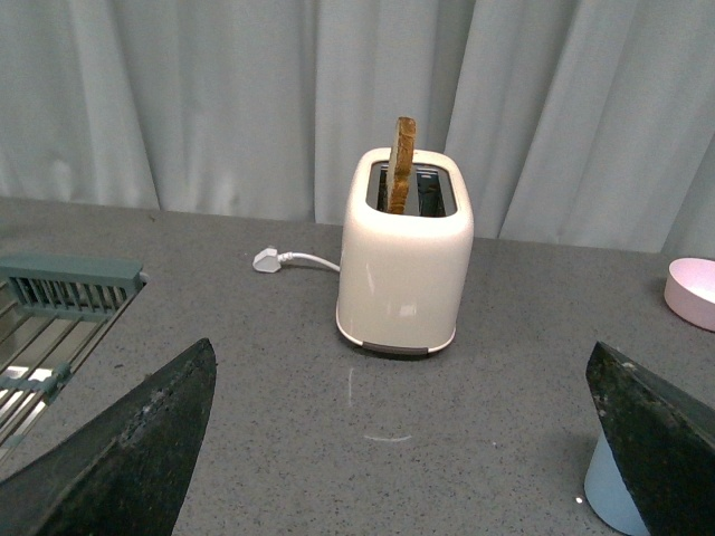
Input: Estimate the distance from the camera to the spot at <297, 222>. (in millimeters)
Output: Close to 744mm.
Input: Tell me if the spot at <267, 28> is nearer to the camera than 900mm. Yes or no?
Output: yes
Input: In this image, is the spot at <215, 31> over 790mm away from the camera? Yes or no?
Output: no
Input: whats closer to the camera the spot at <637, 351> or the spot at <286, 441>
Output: Closer: the spot at <286, 441>
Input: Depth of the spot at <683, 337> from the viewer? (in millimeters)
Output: It's about 545mm away.
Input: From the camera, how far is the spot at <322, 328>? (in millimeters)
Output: 524mm.
